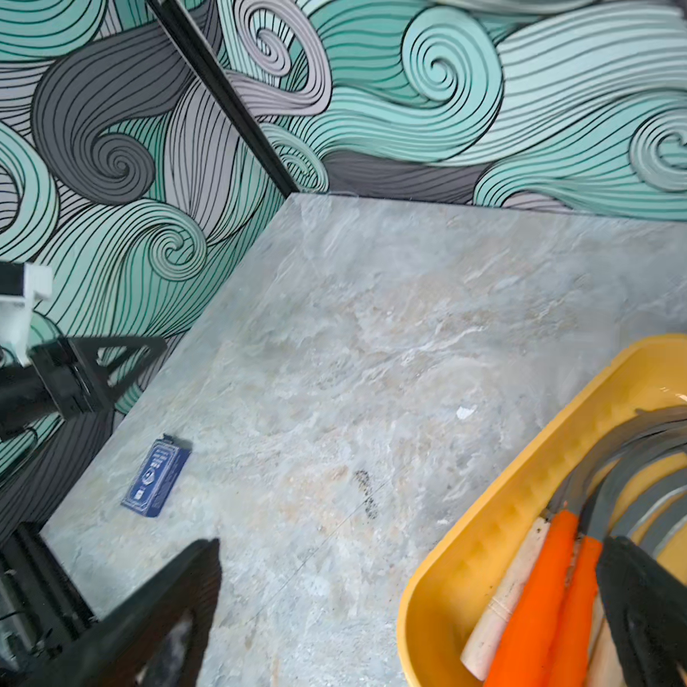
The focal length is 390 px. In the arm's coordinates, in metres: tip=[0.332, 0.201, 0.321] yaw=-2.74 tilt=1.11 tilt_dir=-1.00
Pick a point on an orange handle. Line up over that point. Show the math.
Orange handle: pixel (518, 656)
Going straight down, the gripper lands at: (514, 614)
Offset right in the picture: about 0.000 m
Offset up in the picture: about -0.026 m
Picture right, in the arm's axes = (cos(yaw), sin(yaw)) = (cos(-2.74), sin(-2.74)) = (-0.920, -0.391)
Picture up, in the arm's axes = (-sin(yaw), cos(yaw)) = (0.391, -0.920)
Move = offset right * picture right + offset up * picture up = 0.000 * (-0.920, -0.391) + (-0.026) * (0.391, -0.920) = (-0.010, 0.024) m
Goal = tip + move = (0.332, 0.201) + (-0.010, 0.024) = (0.322, 0.225) m
Length of the move = sqrt((-0.010)^2 + 0.024^2) = 0.026 m
Already lined up (within 0.02 m)? 0.026 >= 0.02, so no
